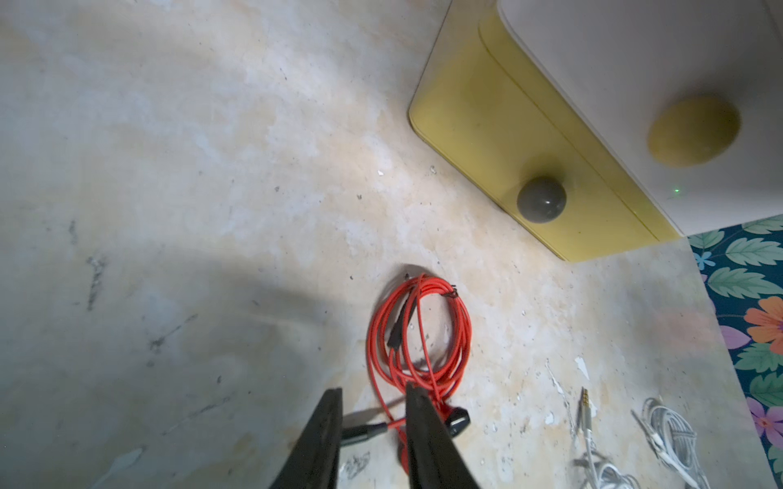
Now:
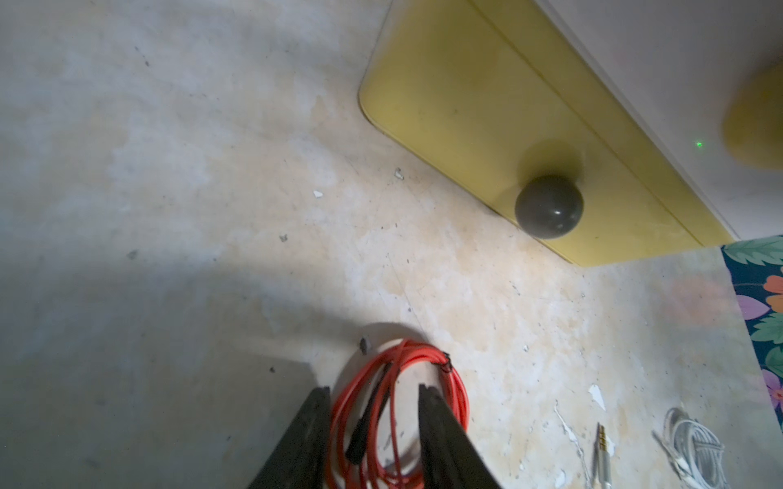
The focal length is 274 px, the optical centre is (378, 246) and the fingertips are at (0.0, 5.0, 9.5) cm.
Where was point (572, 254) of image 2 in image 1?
[561, 249]
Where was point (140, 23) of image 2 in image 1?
[282, 54]
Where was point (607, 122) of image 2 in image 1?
[580, 140]
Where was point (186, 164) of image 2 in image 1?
[305, 141]
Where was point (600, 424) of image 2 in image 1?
[584, 387]
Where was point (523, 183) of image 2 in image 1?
[523, 182]
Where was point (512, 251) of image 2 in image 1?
[514, 240]
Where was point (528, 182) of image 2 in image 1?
[527, 181]
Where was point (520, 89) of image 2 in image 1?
[522, 114]
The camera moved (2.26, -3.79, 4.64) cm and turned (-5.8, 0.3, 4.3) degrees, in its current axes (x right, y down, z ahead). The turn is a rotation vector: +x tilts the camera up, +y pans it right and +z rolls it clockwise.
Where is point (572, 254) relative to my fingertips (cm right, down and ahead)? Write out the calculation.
Match in image 1: (561, 249)
Lens distortion: small
Corrected for the turn = (561, 249) rotated by (5.8, -0.3, -4.3) degrees = (559, 208)
Disparity in y = 208 - 254 = -46 px
Pixels from centre = 208 - 246 = -38 px
Depth = (focal length · move down - pixels from centre · move ahead) / disparity = (274 · (-3.79) - (-38) · 4.64) / (-46) = (-1038.46 - (-176.32)) / (-46) = -862.14 / (-46) = 18.7 cm
Right of the camera = (x - centre x) · depth / focal length = (572 - 378) · 18.7 / 274 = 13.2 cm
Down from the camera = (y - centre y) · depth / focal length = (254 - 246) · 18.7 / 274 = 0.5 cm
Offset = (right, down, depth) - fingertips = (13.2, 0.5, 18.7) - (0.0, 5.0, 9.5) = (13.2, -4.5, 9.2) cm
Between the fingers? no
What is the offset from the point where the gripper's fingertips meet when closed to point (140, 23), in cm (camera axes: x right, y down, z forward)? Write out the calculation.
Match in image 1: (282, 54)
Lens distortion: small
Corrected for the turn = (282, 54) rotated by (5.8, -0.3, -4.3) degrees = (256, 18)
Disparity in x = 256 - 140 = 116 px
Pixels from centre = 256 - 378 = -122 px
Depth = (focal length · move right - pixels from centre · move ahead) / disparity = (274 · 2.26 - (-122) · 4.64) / 116 = (619.24 - (-566.08)) / 116 = 1185.32 / 116 = 10.2 cm
Right of the camera ≈ -8.9 cm
Down from the camera ≈ -7.9 cm
Offset = (right, down, depth) - fingertips = (-8.9, -7.9, 10.2) - (0.0, 5.0, 9.5) = (-8.9, -12.9, 0.7) cm
Between the fingers? no
